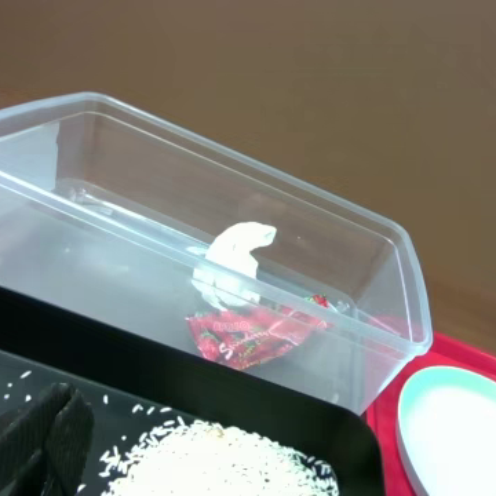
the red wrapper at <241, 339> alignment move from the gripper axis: Left 3.9 cm and down 9.9 cm.
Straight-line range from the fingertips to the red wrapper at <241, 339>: 18.7 cm.
